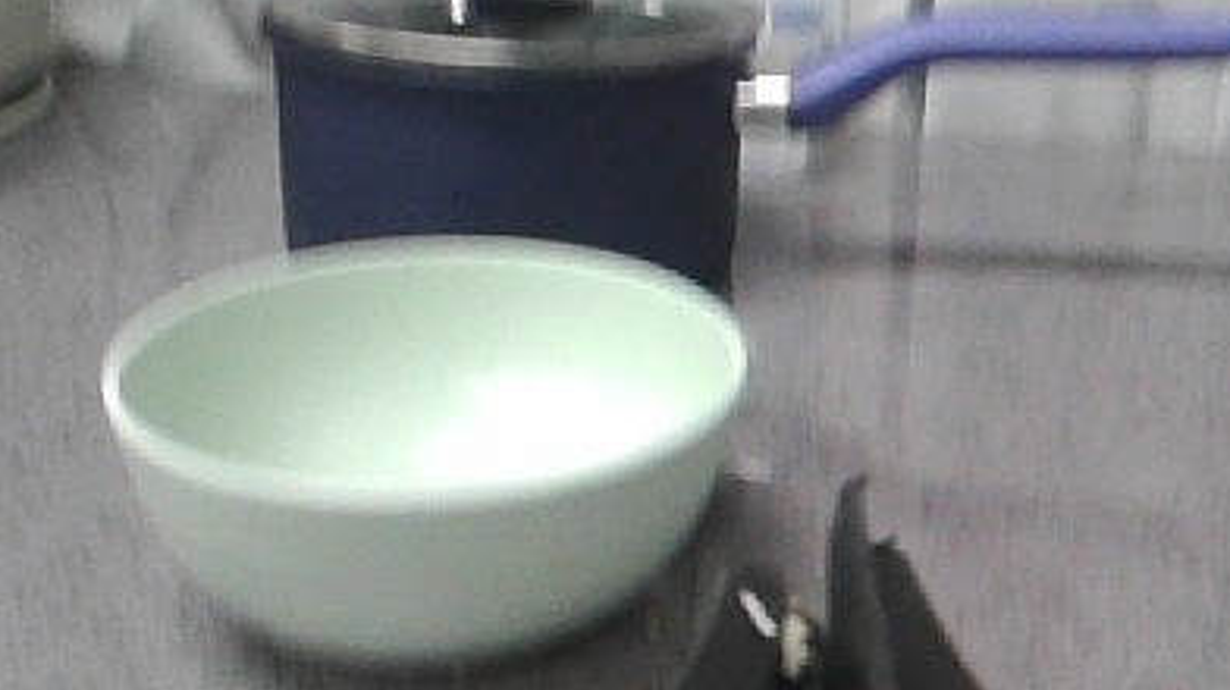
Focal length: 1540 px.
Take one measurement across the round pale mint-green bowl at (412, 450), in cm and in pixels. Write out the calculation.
Physical size ≈ 11.5 cm
Opposite edges: (123, 450), (723, 450)
Size in the image = 723 - 123 = 600 px
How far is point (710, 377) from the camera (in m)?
0.36
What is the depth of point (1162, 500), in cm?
40.7
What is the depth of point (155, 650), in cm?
32.6
